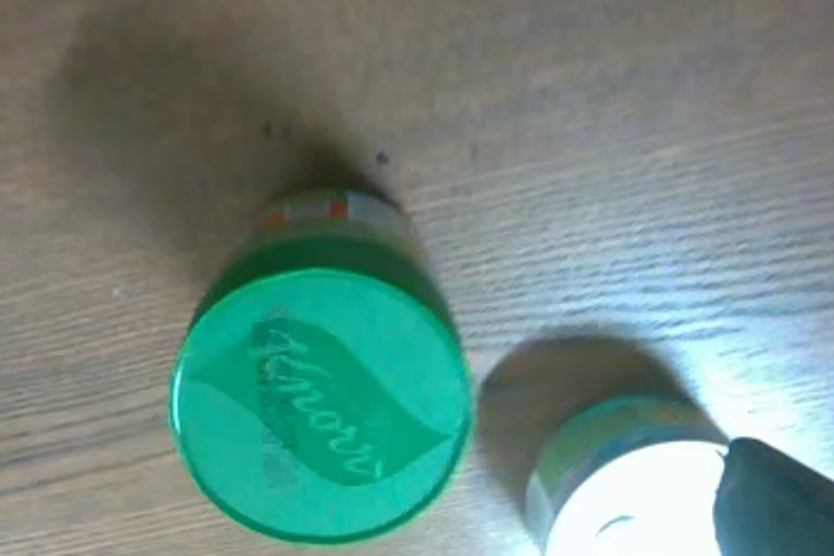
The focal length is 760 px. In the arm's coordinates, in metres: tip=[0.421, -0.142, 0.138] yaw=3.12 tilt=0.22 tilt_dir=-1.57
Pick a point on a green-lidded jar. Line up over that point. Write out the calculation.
Green-lidded jar: at (323, 381)
Going straight down, the gripper lands at: (332, 311)
Offset right in the picture: about -0.002 m
Offset up in the picture: about -0.016 m
Picture right, in the arm's axes = (cos(yaw), sin(yaw)) = (cos(3.12), sin(3.12)) = (-1.000, 0.022)
Picture up, in the arm's axes = (-sin(yaw), cos(yaw)) = (-0.022, -1.000)
Move = offset right * picture right + offset up * picture up = -0.002 * (-1.000, 0.022) + (-0.016) * (-0.022, -1.000) = (0.002, 0.016) m
Goal = tip + move = (0.421, -0.142) + (0.002, 0.016) = (0.423, -0.126) m
Distance to move = sqrt(0.002^2 + 0.016^2) = 0.016 m
Already lined up (within 0.02 m)? 0.016 < 0.02, so yes
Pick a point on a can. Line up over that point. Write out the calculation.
Can: at (620, 501)
Going straight down, the gripper lands at: (332, 311)
Offset right in the picture: about 0.086 m
Offset up in the picture: about -0.078 m
Picture right, in the arm's axes = (cos(yaw), sin(yaw)) = (cos(3.12), sin(3.12)) = (-1.000, 0.022)
Picture up, in the arm's axes = (-sin(yaw), cos(yaw)) = (-0.022, -1.000)
Move = offset right * picture right + offset up * picture up = 0.086 * (-1.000, 0.022) + (-0.078) * (-0.022, -1.000) = (-0.084, 0.080) m
Goal = tip + move = (0.421, -0.142) + (-0.084, 0.080) = (0.337, -0.062) m
Distance to move = sqrt((-0.084)^2 + 0.080^2) = 0.116 m
Already lined up (within 0.02 m)? 0.116 >= 0.02, so no
